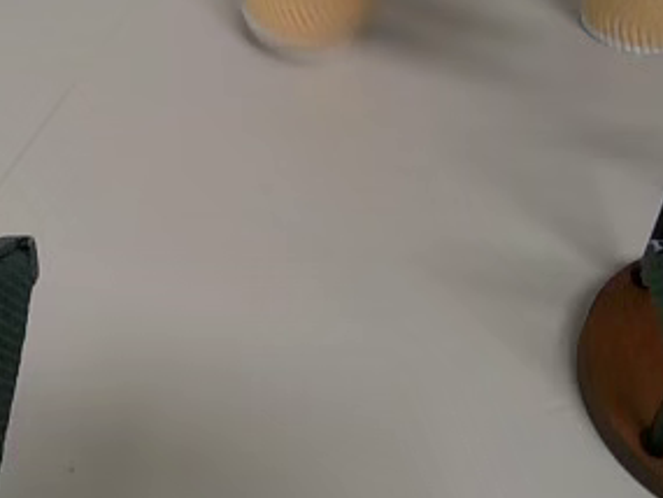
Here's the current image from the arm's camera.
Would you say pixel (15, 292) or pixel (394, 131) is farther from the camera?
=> Pixel (394, 131)
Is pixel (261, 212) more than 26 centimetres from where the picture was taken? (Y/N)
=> Y
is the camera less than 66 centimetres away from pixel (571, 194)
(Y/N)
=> Y
